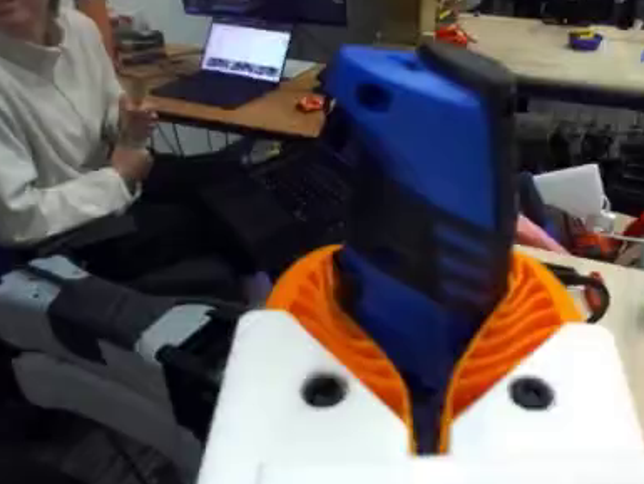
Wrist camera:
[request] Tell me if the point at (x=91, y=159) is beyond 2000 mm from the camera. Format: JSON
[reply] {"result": false}
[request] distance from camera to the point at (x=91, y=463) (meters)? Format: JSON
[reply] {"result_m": 1.625}
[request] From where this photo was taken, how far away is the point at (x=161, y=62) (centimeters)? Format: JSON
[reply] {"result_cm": 216.0}
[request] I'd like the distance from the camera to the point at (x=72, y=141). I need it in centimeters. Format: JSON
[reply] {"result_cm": 124.9}
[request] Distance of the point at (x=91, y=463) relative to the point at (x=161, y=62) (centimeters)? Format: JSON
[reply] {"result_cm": 127.6}
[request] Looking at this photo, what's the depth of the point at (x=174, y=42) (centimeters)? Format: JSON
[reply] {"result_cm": 261.3}
